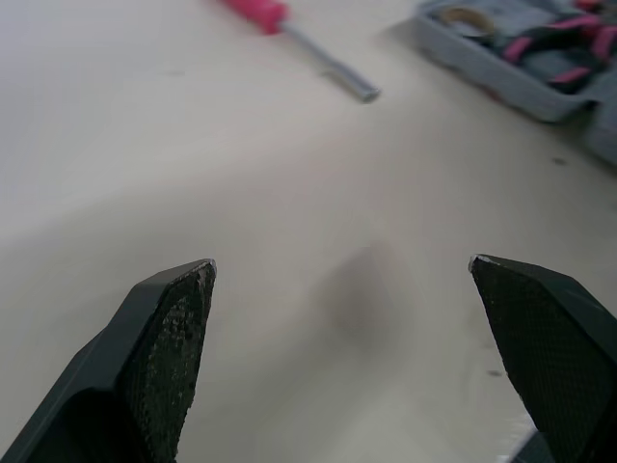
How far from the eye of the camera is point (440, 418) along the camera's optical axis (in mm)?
112

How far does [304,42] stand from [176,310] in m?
0.191

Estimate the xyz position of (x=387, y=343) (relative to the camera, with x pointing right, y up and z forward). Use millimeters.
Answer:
(24, -36, 123)

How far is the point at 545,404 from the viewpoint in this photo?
0.237ft

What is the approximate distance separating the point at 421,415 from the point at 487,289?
0.147 ft

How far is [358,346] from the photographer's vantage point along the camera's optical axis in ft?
0.403

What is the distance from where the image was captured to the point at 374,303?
13.1cm

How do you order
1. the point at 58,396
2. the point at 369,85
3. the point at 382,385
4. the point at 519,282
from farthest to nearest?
the point at 369,85 > the point at 382,385 > the point at 519,282 > the point at 58,396

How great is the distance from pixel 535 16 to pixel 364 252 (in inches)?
8.54

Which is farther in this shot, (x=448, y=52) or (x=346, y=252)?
(x=448, y=52)

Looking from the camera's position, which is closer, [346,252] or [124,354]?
[124,354]

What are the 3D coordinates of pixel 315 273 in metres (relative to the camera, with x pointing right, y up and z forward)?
(0.001, -0.014, 0.137)

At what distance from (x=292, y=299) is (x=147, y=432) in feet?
0.240

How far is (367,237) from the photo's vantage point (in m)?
0.147

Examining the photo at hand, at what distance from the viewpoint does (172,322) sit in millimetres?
71

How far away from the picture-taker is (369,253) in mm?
143

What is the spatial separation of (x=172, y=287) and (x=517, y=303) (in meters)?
0.072

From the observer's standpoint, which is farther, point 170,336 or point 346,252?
point 346,252

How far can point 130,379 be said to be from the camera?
5.7cm

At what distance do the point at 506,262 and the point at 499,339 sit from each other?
0.060 feet

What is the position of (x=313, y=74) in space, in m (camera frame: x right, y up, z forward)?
(0.001, 0.086, 0.203)

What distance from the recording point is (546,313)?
72mm

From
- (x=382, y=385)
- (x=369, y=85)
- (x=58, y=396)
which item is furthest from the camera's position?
(x=369, y=85)
